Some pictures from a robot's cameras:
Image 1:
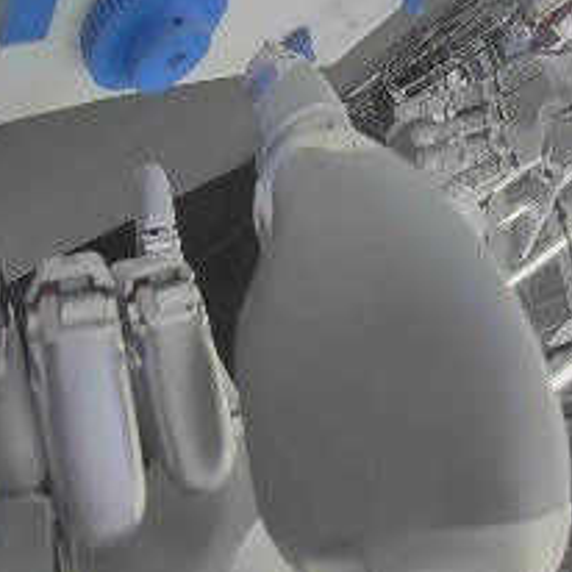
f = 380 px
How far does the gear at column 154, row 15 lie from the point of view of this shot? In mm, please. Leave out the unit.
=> 108
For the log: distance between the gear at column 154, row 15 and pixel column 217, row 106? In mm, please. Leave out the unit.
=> 202
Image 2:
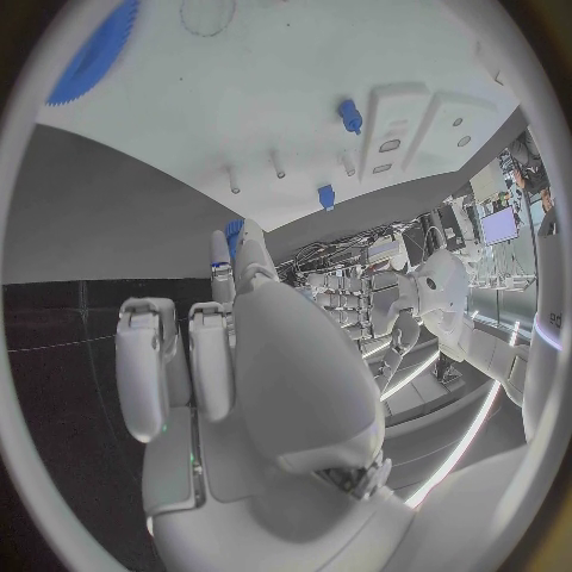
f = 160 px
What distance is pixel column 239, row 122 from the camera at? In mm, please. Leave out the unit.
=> 84
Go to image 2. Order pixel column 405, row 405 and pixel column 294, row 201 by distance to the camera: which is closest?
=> pixel column 294, row 201
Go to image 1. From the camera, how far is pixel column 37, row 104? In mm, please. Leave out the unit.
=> 128
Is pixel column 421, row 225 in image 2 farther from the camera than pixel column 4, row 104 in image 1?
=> Yes.
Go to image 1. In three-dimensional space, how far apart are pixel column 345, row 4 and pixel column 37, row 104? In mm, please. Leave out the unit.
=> 210
